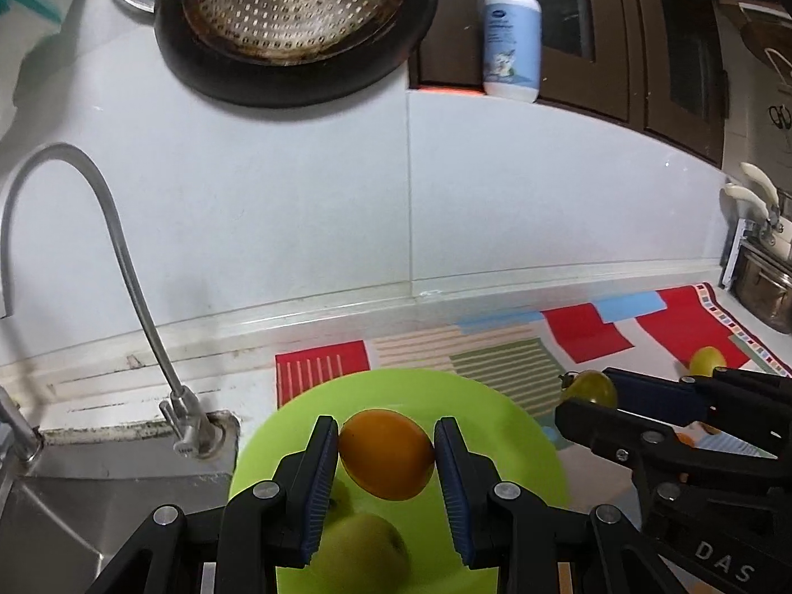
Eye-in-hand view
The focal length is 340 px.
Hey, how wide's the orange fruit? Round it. I'd put it at 4 cm.
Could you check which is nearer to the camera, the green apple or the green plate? The green apple is nearer.
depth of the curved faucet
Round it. 17 cm.
